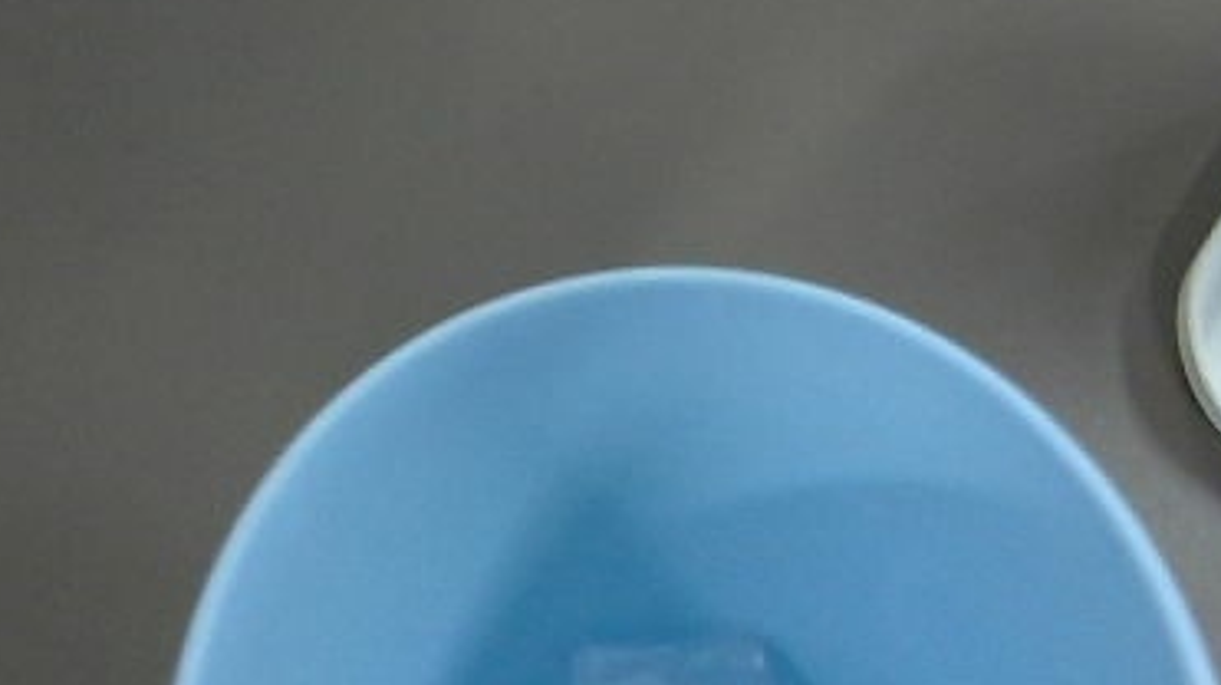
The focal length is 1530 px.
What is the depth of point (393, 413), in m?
0.137
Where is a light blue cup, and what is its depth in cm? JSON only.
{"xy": [663, 452], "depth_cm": 15.1}
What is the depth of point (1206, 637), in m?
0.335
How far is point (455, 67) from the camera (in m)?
0.364
